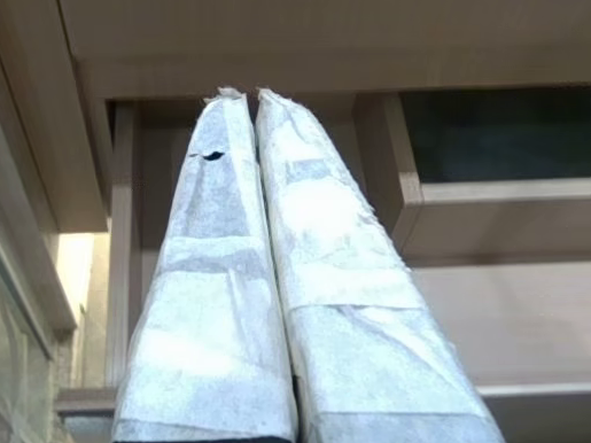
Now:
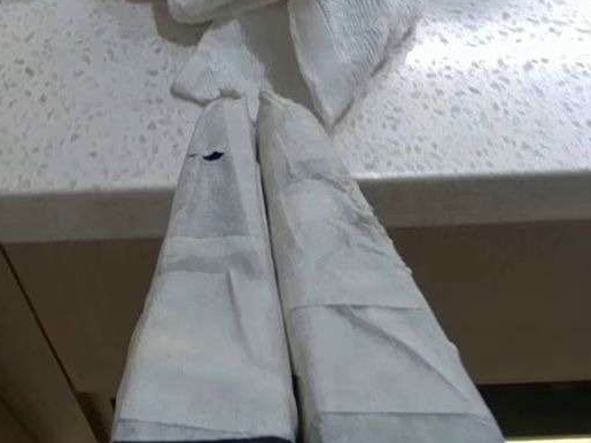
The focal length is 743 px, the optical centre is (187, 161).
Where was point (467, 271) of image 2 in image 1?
out of view
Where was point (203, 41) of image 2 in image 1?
out of view
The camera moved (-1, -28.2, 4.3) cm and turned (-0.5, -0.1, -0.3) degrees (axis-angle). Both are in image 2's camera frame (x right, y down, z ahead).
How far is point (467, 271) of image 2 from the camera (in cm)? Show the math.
Same point in image 1: out of view, so can't triangulate
Depth by eye ≈ 43.0 cm
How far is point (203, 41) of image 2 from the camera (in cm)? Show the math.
Same point in image 1: out of view, so can't triangulate
Depth by eye ≈ 33.0 cm
